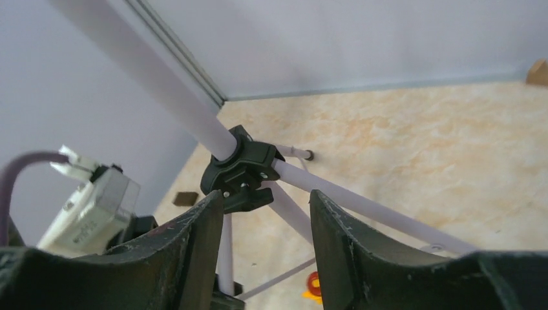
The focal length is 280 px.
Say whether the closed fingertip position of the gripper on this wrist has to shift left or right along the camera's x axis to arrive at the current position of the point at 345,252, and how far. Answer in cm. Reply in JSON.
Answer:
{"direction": "right", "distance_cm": 2.4}

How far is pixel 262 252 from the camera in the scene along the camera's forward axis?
45.0 centimetres

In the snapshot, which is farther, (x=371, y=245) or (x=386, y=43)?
(x=386, y=43)

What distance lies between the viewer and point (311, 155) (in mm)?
518

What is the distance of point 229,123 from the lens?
2.397 ft

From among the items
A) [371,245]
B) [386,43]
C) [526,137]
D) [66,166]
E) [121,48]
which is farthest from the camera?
[386,43]

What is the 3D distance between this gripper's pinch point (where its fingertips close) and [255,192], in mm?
41

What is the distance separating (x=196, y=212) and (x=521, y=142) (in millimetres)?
431

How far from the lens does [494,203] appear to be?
0.331 meters

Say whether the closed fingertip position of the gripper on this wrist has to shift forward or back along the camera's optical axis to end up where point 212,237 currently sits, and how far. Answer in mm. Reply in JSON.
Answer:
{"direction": "back", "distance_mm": 33}

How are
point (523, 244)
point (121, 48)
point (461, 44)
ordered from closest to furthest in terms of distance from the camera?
point (121, 48) < point (523, 244) < point (461, 44)

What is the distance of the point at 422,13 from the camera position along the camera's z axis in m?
0.422

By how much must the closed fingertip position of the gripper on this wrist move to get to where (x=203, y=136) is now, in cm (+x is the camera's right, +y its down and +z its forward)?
(-4.1, -3.3, 2.7)

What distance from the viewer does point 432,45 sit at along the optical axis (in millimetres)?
456

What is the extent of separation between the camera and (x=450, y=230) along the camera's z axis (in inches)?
13.25

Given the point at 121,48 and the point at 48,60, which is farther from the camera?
the point at 48,60

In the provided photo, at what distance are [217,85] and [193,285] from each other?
2.551 ft

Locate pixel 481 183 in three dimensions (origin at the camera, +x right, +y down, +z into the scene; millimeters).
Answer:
(263, 34, 350)

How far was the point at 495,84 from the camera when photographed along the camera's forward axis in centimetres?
42.3

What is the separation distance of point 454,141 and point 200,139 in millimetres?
380

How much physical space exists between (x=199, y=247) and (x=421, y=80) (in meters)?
0.534

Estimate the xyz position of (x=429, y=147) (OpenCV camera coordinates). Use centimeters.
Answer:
(23.2, -1.4, 41.5)

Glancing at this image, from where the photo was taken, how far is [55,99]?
542 millimetres

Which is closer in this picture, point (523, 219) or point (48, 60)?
point (523, 219)

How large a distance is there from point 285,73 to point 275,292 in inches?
18.46

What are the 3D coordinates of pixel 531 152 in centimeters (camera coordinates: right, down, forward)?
(32.0, -0.5, 34.4)

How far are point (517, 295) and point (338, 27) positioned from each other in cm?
54.8
